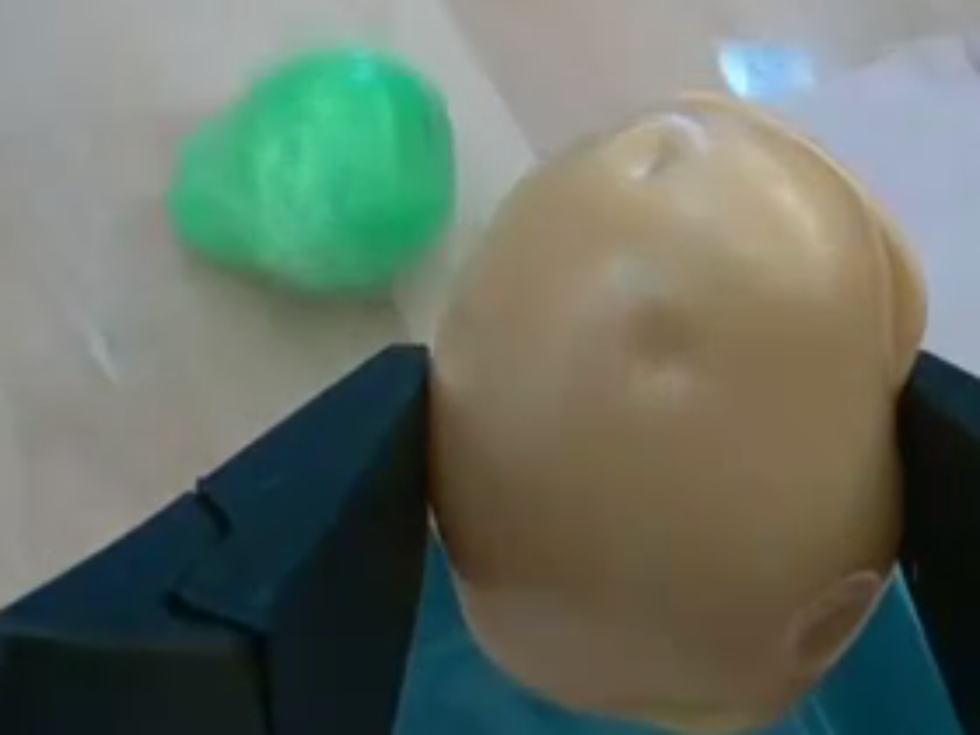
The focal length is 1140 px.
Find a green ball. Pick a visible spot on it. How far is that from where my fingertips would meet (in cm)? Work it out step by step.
Where the fingertips would meet: at (674, 412), depth ≈ 11.0 cm
Green ball: at (316, 183), depth ≈ 21.7 cm
Forward = object depth − fingertip depth = 21.7 − 11.0 = 10.7 cm
Right of the fingertips ≈ -5.8 cm
Down from the fingertips ≈ -2.5 cm
Total distance = √(forward² + right² + down²) = √(10.7² + (-5.8)² + (-2.5)²) = 12.4 cm
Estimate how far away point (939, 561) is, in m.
0.094
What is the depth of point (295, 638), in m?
0.066
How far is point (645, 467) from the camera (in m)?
0.098
